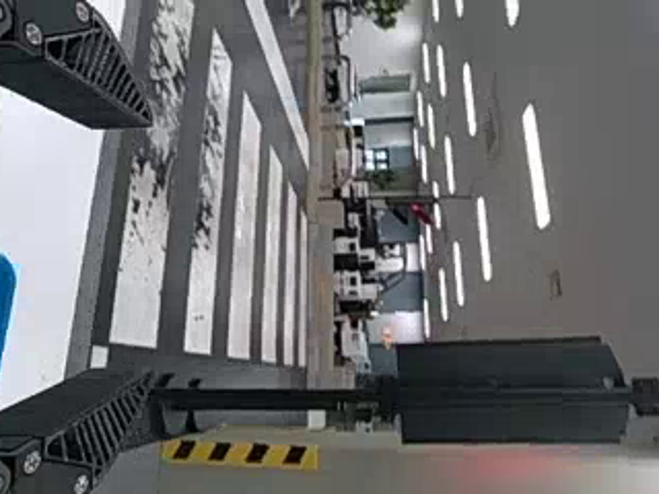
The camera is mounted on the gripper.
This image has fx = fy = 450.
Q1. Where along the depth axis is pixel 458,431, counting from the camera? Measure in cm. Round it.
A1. around 152 cm

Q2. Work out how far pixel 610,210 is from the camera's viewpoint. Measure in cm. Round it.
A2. around 317 cm

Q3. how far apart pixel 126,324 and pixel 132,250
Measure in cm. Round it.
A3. around 33 cm

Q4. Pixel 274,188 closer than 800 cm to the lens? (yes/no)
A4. yes

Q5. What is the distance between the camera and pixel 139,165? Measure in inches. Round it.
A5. around 82 in

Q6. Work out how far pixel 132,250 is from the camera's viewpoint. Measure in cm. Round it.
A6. around 201 cm

